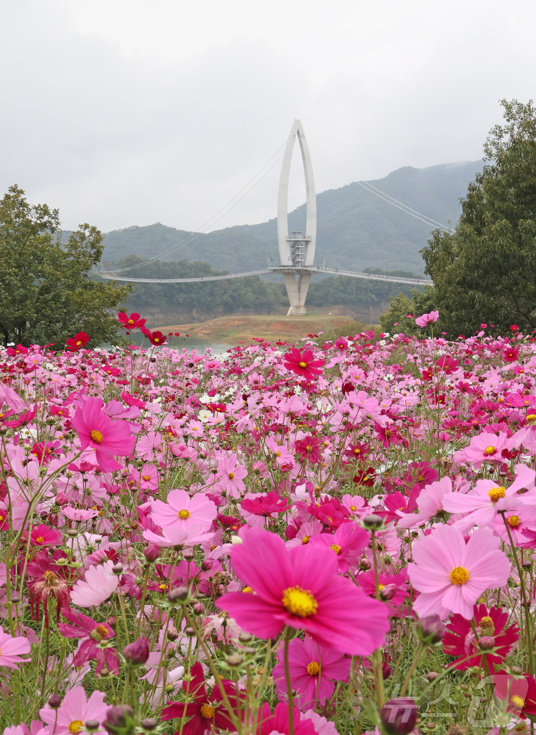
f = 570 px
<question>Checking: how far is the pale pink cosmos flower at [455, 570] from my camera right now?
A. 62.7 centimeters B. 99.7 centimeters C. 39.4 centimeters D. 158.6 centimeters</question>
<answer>C</answer>
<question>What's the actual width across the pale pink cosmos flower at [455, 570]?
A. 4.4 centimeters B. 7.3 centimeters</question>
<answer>B</answer>
